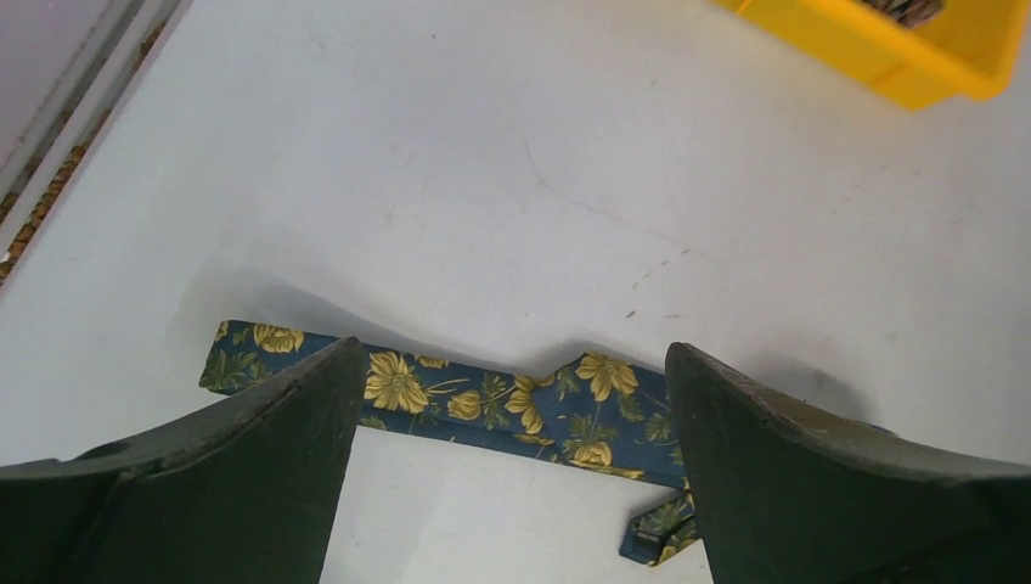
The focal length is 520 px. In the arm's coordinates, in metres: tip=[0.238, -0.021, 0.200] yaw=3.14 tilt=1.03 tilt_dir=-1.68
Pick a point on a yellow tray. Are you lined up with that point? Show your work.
Yellow tray: pixel (935, 61)
Spot straight below the gripper: (462, 361)
Error right in the picture: about 0.318 m
Error up in the picture: about 0.204 m
Picture right, in the arm's axes = (cos(yaw), sin(yaw)) = (cos(3.14), sin(3.14)) = (-1.000, 0.002)
Picture up, in the arm's axes = (-sin(yaw), cos(yaw)) = (-0.002, -1.000)
Move = error right * picture right + error up * picture up = 0.318 * (-1.000, 0.002) + 0.204 * (-0.002, -1.000) = (-0.318, -0.203) m
Goal = tip + move = (0.238, -0.021) + (-0.318, -0.203) = (-0.080, -0.224) m
Length of the move = sqrt((-0.318)^2 + (-0.203)^2) = 0.377 m
Lined up (within 0.02 m)? 0.377 >= 0.02, so no
